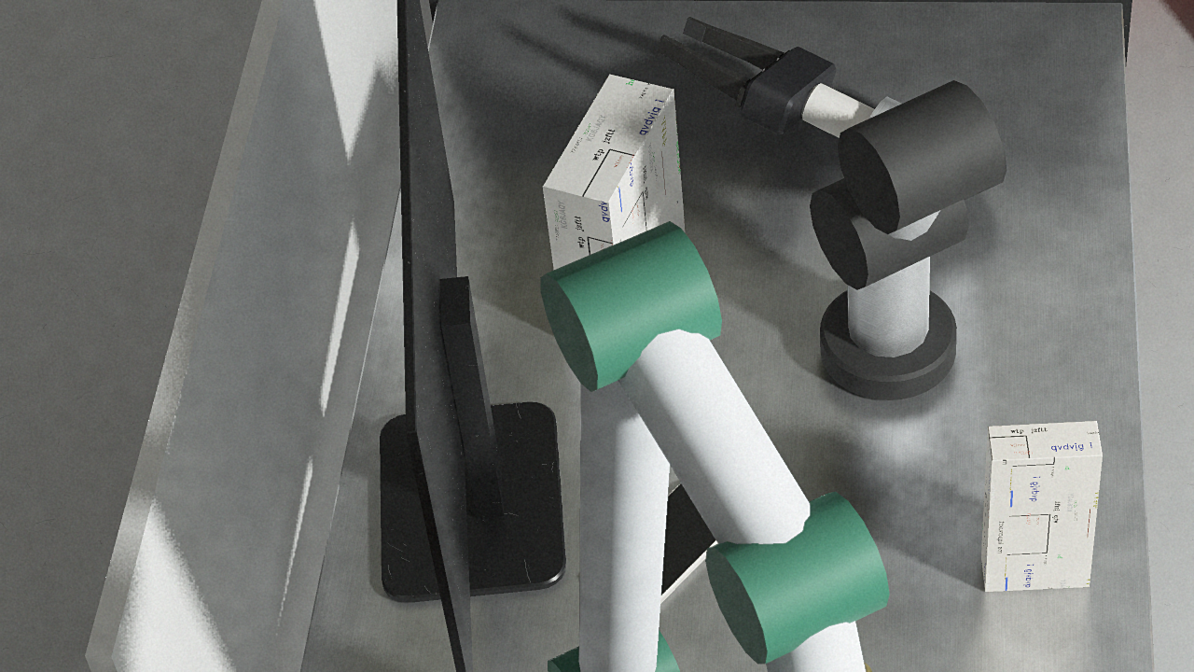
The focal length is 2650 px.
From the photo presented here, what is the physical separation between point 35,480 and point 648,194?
3.829 ft

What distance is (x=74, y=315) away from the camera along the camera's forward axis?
11.615 feet

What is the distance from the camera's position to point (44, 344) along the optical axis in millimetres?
3510

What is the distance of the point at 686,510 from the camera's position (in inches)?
96.48

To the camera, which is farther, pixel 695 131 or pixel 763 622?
pixel 695 131

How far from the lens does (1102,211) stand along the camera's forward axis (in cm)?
267.0

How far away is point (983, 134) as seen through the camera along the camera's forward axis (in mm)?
2273

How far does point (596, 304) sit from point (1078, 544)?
2.824 ft

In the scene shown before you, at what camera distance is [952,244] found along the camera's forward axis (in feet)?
7.961

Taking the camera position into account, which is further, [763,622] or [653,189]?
[653,189]

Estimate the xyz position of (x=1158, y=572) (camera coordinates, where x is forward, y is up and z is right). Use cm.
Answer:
(312.5, -27.9, 66.2)

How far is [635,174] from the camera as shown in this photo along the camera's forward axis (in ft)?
8.134

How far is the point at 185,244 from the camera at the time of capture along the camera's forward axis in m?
3.613

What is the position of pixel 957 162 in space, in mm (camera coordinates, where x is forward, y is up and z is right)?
(2267, 148, 309)

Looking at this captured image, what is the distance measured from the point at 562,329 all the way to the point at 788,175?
113.1 cm

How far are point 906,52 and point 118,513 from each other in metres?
1.166

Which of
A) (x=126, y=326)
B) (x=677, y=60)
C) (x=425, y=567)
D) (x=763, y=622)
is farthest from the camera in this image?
(x=126, y=326)
